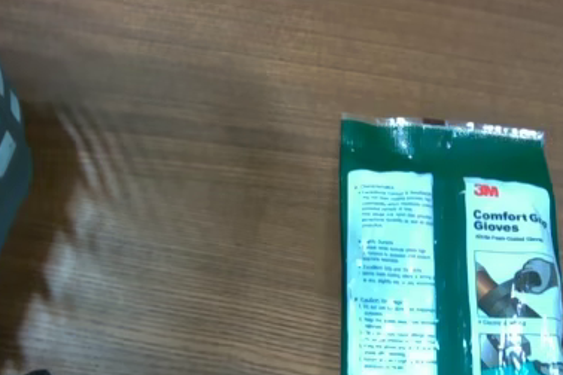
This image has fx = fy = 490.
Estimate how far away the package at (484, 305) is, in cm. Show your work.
True size ≈ 12.4 cm
Opposite edges: (344, 305), (562, 305)
Size in pixels = 562 - 344 = 218 px
Distance = focal length × true size / size in pixels = 490 × 12.4 / 218 = 27.9 cm
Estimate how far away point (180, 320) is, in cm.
26.5
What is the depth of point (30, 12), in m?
0.320
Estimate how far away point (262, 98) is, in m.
0.317
